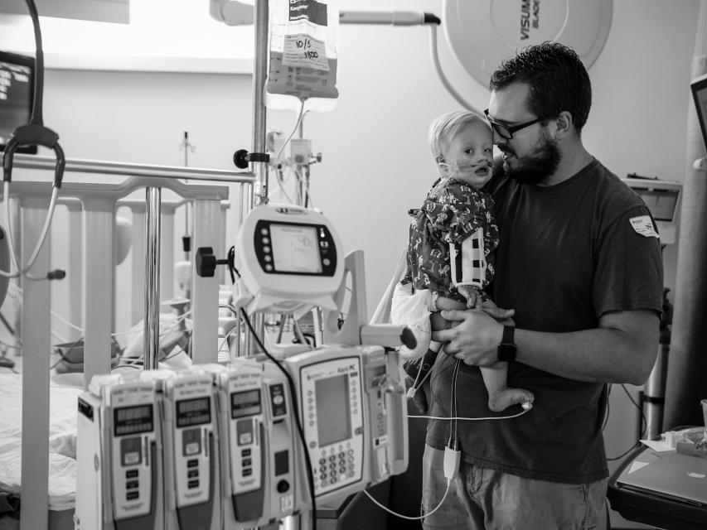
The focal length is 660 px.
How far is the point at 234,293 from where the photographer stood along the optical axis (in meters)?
1.24

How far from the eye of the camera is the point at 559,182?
156 cm

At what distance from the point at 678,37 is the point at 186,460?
3.19m

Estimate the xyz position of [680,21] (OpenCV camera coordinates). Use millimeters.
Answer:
(1596, -1190, 3229)

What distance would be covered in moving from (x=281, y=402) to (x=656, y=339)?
850 millimetres

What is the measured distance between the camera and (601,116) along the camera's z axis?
3.28 m

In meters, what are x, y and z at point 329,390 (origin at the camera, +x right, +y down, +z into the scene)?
(-0.04, 0.23, 1.22)

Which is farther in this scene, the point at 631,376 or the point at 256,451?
the point at 631,376

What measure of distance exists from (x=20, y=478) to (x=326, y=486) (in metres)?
0.93

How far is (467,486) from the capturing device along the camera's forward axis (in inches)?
62.1

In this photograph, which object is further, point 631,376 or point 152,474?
point 631,376

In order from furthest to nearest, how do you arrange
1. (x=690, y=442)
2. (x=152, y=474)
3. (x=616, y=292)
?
(x=690, y=442), (x=616, y=292), (x=152, y=474)

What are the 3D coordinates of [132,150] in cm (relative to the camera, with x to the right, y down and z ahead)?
(-117, -61, 353)

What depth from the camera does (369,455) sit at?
4.17 ft

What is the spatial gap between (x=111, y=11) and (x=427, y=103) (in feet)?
5.57

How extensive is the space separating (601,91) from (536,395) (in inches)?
88.6

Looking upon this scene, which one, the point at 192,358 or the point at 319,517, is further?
the point at 319,517

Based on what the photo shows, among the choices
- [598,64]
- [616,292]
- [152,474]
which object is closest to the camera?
[152,474]

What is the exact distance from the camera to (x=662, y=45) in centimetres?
324

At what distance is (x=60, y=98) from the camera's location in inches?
137

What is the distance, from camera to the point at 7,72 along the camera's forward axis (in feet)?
5.59

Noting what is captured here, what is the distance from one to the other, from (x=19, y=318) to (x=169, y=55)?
152 cm

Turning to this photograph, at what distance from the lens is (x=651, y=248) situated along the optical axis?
4.66 feet
